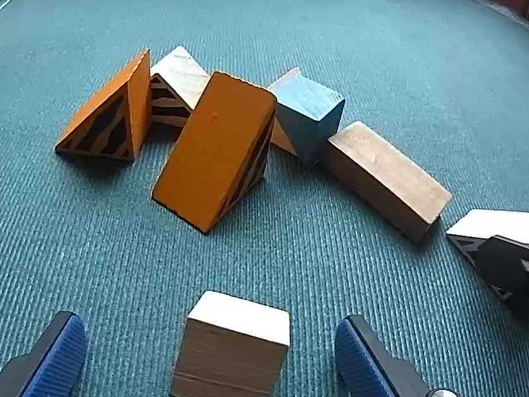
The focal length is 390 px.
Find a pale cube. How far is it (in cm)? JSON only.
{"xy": [230, 354], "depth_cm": 10.5}
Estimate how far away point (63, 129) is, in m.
0.183
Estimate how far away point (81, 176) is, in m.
0.168
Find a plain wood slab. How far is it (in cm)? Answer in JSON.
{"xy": [386, 179], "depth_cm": 15.5}
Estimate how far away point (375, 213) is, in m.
0.161
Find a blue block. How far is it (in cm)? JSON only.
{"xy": [309, 115], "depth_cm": 15.7}
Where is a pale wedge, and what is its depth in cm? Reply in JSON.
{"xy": [179, 80], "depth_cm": 17.8}
